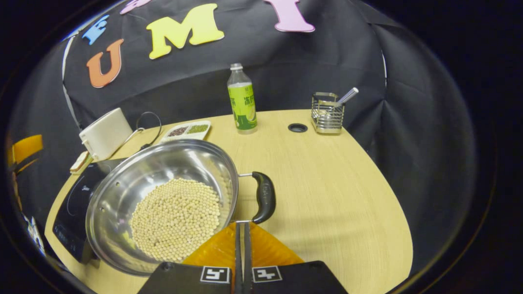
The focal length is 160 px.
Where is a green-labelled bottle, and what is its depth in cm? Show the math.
Position in the image: (242, 100)
Opposite edges: (229, 99), (254, 95)
Apparent size = sqrt((254 - 229)^2 + (99 - 95)^2) = 25 px
Real size: about 6.1 cm
Depth = focal length * real size / apparent size = 160 * 6.1 / 25 = 39.0 cm
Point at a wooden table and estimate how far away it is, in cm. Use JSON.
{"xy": [342, 189], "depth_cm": 22.7}
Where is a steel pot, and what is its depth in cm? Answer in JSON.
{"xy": [160, 180], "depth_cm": 29.9}
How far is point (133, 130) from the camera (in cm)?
72.6
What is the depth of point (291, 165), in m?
0.301
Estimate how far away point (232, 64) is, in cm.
31.3
